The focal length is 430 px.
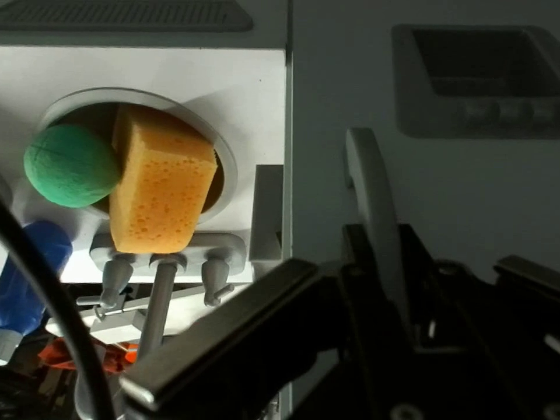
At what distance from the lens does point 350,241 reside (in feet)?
0.471

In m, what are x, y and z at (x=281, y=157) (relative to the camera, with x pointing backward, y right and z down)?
(-0.354, 0.002, -0.044)

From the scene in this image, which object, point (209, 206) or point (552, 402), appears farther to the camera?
point (209, 206)

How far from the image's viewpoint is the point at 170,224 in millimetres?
359

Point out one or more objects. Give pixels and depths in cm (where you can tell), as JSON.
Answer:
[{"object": "green pear", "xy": [73, 166], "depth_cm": 31.9}, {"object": "grey upright handle", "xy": [372, 180]}, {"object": "black cable", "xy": [21, 256]}, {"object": "yellow sponge", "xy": [164, 180], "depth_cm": 33.2}]

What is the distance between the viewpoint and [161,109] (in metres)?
0.321

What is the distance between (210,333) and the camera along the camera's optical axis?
3.90 inches

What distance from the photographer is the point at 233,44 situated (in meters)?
0.287

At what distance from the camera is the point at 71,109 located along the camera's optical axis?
0.326 meters

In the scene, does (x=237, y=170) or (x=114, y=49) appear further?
(x=237, y=170)

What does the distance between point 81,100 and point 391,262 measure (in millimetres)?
274

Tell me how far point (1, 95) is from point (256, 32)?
0.189 m

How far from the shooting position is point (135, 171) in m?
0.326

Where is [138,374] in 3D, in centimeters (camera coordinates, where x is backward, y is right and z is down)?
(-8.8, -2.8, 3.3)

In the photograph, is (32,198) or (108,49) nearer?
(108,49)

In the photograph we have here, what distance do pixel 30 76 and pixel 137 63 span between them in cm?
7.8

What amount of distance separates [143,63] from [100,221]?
0.196 m

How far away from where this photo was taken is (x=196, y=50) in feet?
0.935
